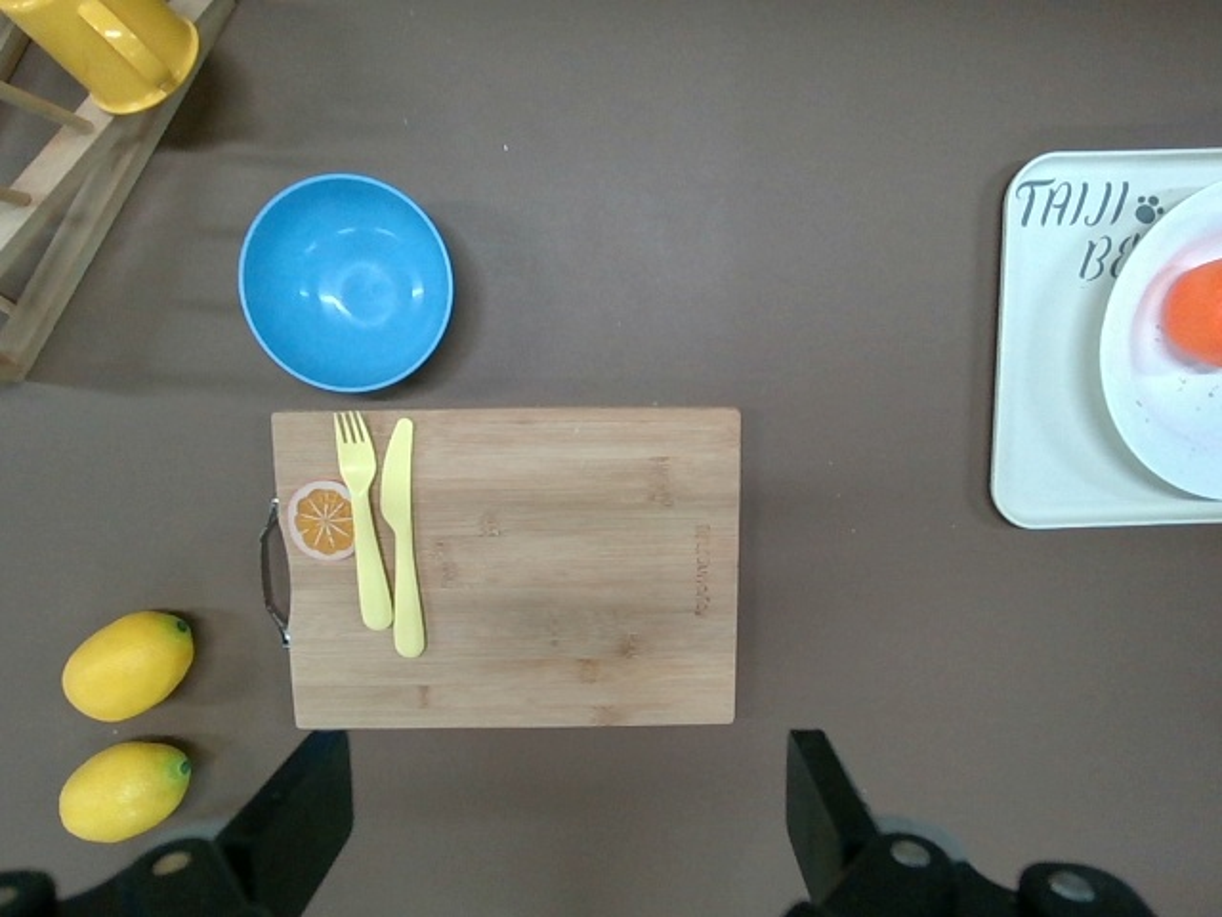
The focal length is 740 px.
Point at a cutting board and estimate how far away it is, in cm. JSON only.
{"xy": [554, 554], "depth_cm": 53.3}
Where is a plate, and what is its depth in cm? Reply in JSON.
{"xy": [1156, 381], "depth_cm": 53.4}
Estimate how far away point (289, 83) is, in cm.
49.6
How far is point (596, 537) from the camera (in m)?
0.532
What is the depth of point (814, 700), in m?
0.567
